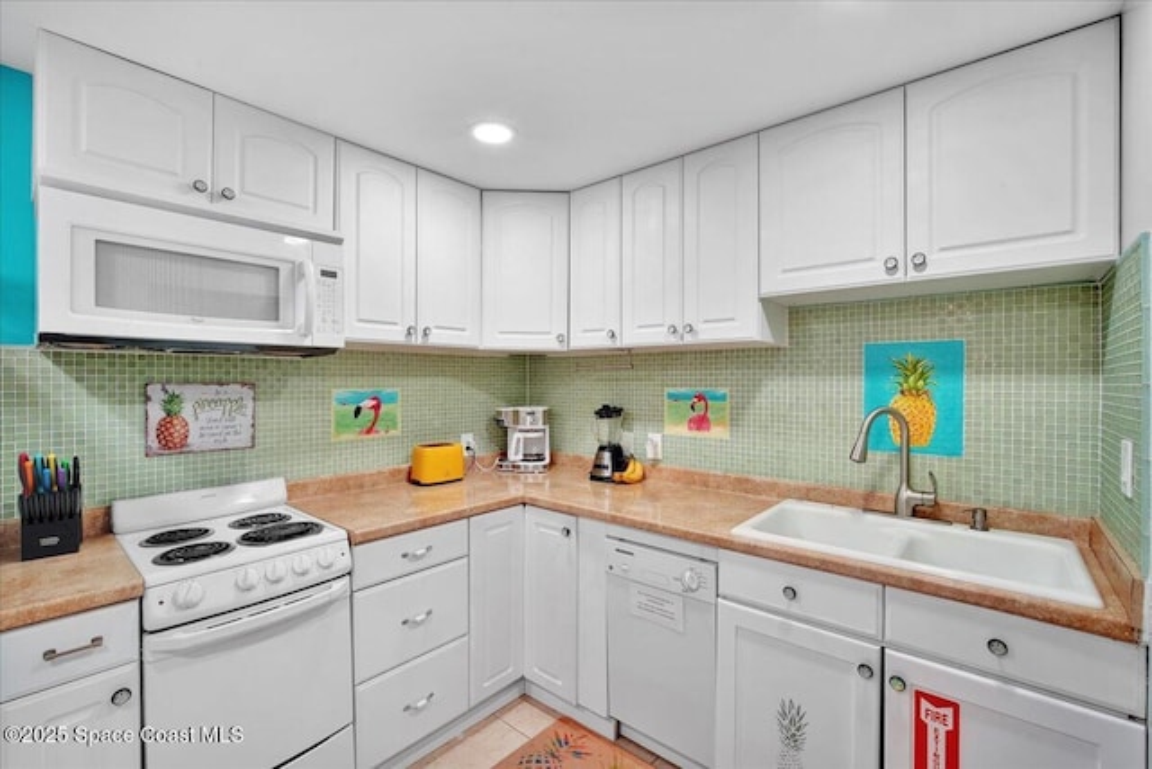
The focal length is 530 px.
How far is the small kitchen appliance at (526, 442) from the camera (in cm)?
272.7
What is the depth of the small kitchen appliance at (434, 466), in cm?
240.0
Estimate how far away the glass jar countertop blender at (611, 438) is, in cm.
252.9
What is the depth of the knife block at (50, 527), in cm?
141.0
